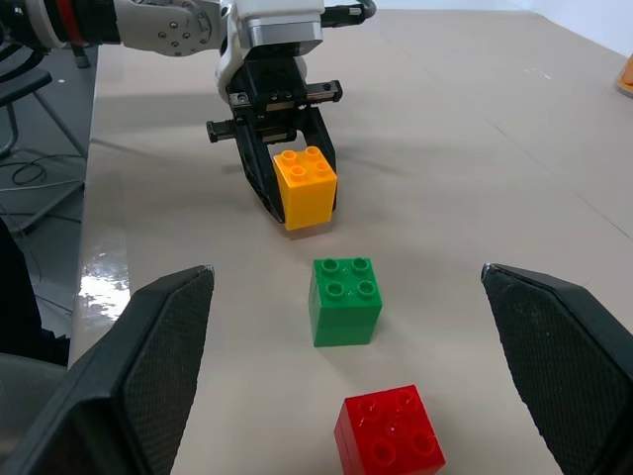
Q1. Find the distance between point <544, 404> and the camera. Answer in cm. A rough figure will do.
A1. 8 centimetres

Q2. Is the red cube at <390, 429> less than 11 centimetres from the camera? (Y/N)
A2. N

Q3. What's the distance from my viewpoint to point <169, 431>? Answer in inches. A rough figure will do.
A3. 3 inches

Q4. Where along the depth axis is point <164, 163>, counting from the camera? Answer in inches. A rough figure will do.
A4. 13 inches

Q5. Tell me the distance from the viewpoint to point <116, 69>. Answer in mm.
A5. 427 millimetres

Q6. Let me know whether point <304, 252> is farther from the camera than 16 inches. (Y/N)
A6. N

